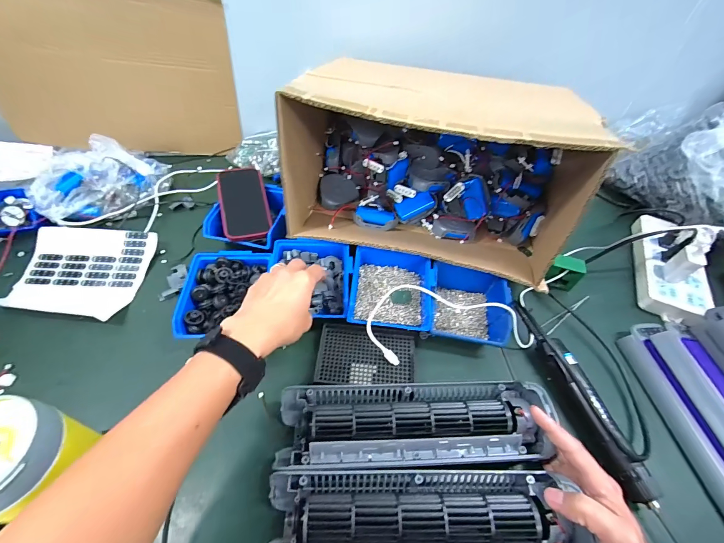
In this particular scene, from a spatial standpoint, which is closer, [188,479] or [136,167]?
[188,479]

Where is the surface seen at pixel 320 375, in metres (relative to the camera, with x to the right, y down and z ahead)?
(-0.056, 0.140, 0.441)

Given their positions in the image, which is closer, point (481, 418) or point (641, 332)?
point (481, 418)

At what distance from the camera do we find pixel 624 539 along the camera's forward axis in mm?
276

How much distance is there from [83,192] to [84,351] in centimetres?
31.2

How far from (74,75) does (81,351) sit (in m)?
0.56

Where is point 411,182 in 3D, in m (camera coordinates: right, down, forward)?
(0.088, -0.157, 0.577)

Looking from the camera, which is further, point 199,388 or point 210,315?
point 210,315

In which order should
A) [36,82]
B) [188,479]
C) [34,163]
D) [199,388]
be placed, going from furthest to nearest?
[34,163], [36,82], [188,479], [199,388]

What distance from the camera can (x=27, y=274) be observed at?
53.9 cm

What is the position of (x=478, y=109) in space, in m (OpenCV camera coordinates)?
(0.186, -0.258, 0.522)

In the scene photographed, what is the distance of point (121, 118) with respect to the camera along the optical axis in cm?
71.6

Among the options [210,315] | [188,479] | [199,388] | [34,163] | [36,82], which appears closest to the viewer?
[199,388]

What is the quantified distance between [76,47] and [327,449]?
0.82 meters

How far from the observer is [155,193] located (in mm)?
643

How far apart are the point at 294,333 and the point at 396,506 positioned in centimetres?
19.8

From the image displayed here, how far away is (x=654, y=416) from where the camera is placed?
457 millimetres

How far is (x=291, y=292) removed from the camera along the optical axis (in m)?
0.36

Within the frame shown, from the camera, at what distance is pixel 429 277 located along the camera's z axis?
49.0 cm

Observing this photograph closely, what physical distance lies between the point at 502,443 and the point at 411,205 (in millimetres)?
385

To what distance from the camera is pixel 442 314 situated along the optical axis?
1.684ft

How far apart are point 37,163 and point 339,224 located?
0.69 m

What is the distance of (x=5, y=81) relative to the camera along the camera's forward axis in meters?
0.62
